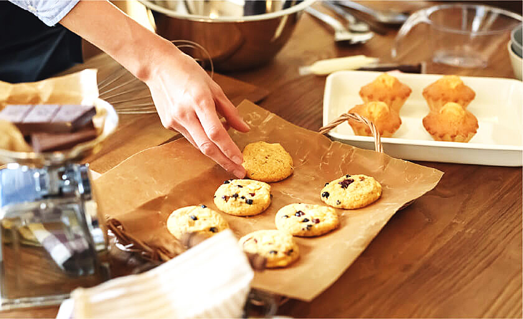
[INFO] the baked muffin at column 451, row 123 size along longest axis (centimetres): 7.5
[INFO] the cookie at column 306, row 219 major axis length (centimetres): 7.3
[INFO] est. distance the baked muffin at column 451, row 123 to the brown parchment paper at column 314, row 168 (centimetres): 20.5
